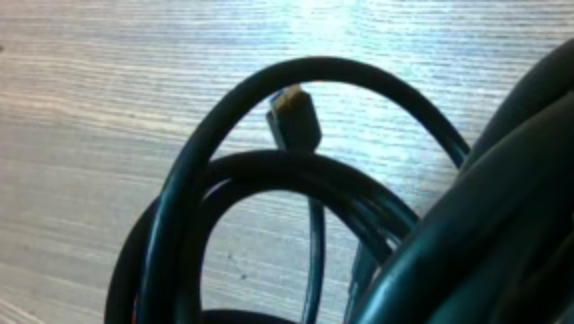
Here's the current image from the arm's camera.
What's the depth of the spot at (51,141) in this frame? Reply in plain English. Along the camera's viewing axis, the spot at (51,141) is 40.2 centimeters out.
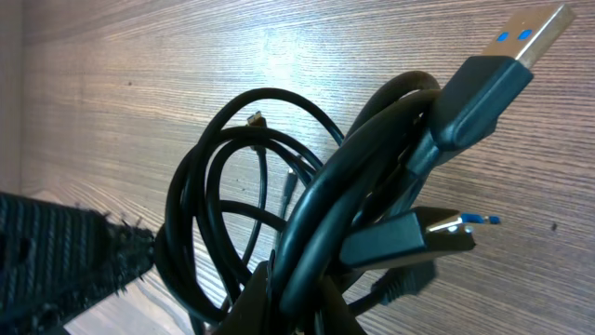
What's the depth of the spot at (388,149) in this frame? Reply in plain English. Along the camera's viewing axis, the spot at (388,149) is 6.4 centimeters out.
